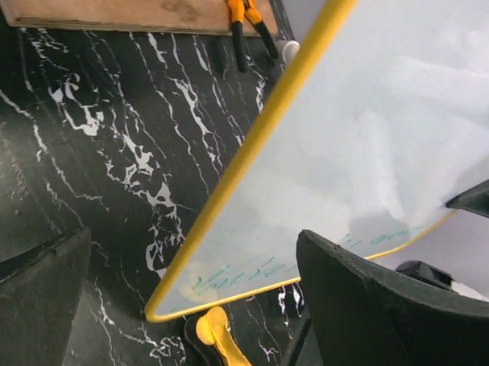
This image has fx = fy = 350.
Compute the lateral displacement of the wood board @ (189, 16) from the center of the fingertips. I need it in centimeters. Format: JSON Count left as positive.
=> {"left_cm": 0.5}
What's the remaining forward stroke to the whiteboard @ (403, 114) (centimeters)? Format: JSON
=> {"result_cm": 4.8}
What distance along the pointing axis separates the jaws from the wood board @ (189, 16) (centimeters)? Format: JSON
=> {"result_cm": 28.8}
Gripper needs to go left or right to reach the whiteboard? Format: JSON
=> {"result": "right"}
